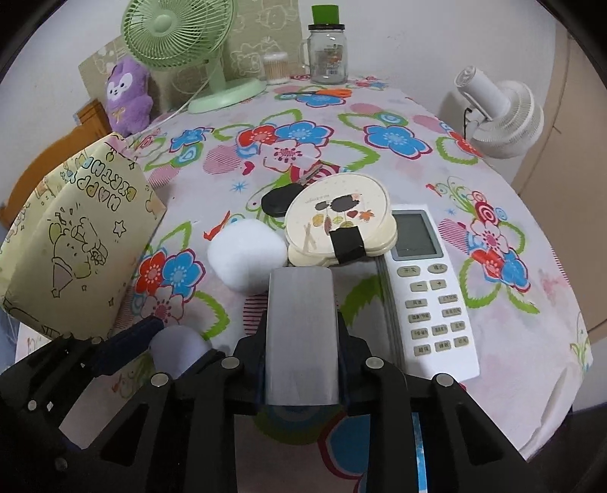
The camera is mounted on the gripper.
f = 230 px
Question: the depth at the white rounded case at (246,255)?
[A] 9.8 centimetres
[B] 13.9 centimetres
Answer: [B]

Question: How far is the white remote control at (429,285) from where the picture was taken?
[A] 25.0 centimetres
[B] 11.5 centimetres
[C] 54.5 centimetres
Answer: [B]

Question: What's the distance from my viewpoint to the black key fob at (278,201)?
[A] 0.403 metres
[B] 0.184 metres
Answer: [B]

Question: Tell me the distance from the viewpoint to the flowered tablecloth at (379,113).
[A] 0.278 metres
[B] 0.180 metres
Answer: [A]

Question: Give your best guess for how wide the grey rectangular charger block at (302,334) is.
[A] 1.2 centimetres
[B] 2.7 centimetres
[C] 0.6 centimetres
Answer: [B]

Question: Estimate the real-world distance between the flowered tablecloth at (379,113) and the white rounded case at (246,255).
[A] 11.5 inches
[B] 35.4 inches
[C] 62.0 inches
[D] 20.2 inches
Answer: [A]

